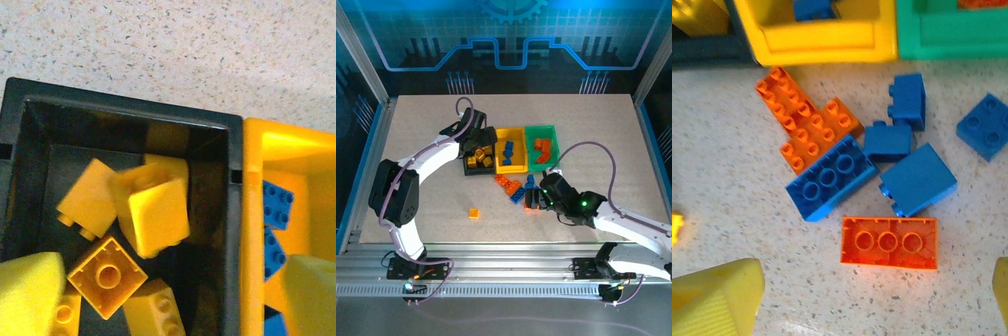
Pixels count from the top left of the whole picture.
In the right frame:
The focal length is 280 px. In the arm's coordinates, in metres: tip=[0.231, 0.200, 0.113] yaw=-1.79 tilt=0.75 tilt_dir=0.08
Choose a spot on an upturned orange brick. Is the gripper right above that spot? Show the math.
Upturned orange brick: at (889, 242)
Spot straight below the gripper: (913, 257)
Gap right in the picture ≈ -0.016 m
Gap up in the picture ≈ 0.010 m
Picture right, in the arm's axes = (cos(yaw), sin(yaw)) = (cos(-1.79), sin(-1.79)) = (-0.217, -0.976)
Picture up, in the arm's axes = (-sin(yaw), cos(yaw)) = (0.976, -0.217)
Move = gap right · picture right + gap up · picture up = -0.016 · (-0.217, -0.976) + 0.010 · (0.976, -0.217) = (0.013, 0.013) m
Target = tip + move = (0.231, 0.200) + (0.013, 0.013) = (0.244, 0.213) m
Distance to move = √(0.013² + 0.013²) = 0.018 m
Lined up (within 0.02 m)? 0.018 < 0.02, so yes
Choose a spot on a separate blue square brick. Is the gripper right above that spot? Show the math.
Separate blue square brick: at (991, 126)
Spot straight below the gripper: (913, 257)
Gap right in the picture ≈ 0.054 m
Gap up in the picture ≈ 0.082 m
Picture right, in the arm's axes = (cos(yaw), sin(yaw)) = (cos(-1.79), sin(-1.79)) = (-0.217, -0.976)
Picture up, in the arm's axes = (-sin(yaw), cos(yaw)) = (0.976, -0.217)
Move = gap right · picture right + gap up · picture up = 0.054 · (-0.217, -0.976) + 0.082 · (0.976, -0.217) = (0.068, -0.070) m
Target = tip + move = (0.231, 0.200) + (0.068, -0.070) = (0.299, 0.130) m
Distance to move = √(0.068² + (-0.070)²) = 0.098 m
Lined up (within 0.02 m)? 0.098 ≥ 0.02, so no
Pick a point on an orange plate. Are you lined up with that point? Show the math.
Orange plate: at (806, 122)
Spot straight below the gripper: (913, 257)
Gap right in the picture ≈ -0.080 m
Gap up in the picture ≈ 0.102 m
Picture right, in the arm's axes = (cos(yaw), sin(yaw)) = (cos(-1.79), sin(-1.79)) = (-0.217, -0.976)
Picture up, in the arm's axes = (-sin(yaw), cos(yaw)) = (0.976, -0.217)
Move = gap right · picture right + gap up · picture up = -0.080 · (-0.217, -0.976) + 0.102 · (0.976, -0.217) = (0.117, 0.056) m
Target = tip + move = (0.231, 0.200) + (0.117, 0.056) = (0.348, 0.256) m
Distance to move = √(0.117² + 0.056²) = 0.130 m
Lined up (within 0.02 m)? 0.130 ≥ 0.02, so no
